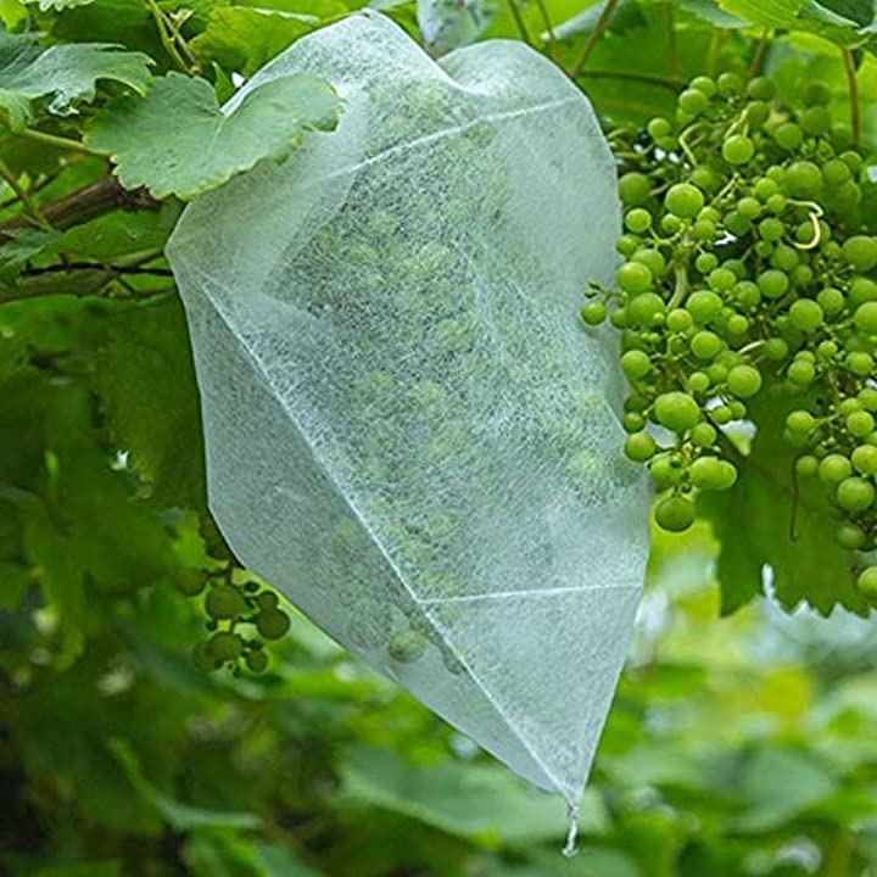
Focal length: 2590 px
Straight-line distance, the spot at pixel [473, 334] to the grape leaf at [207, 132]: 4.7 in.
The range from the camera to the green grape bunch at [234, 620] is 42.7 in.
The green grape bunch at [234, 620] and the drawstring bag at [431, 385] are 7.9 in apart.
